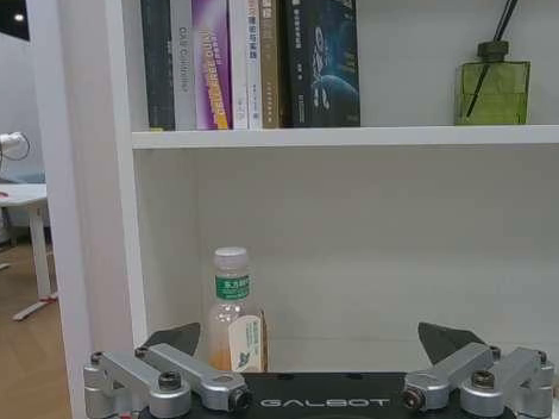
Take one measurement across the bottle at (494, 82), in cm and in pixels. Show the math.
Actual size ≈ 9.3 cm
Opposite edges: (460, 81), (528, 84)
Size in the image = √((528 - 460)² + (84 - 81)²) = 68 px
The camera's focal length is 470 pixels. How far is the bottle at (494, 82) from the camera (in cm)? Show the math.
Distance = focal length × actual size / size in the image = 470 × 9.3 / 68 = 64.3 cm
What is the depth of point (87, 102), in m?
0.76
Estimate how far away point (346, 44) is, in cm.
64.5
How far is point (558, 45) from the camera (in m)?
0.67
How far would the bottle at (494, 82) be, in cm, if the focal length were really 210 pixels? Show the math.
Distance = focal length × actual size / size in the image = 210 × 9.3 / 68 = 28.7 cm
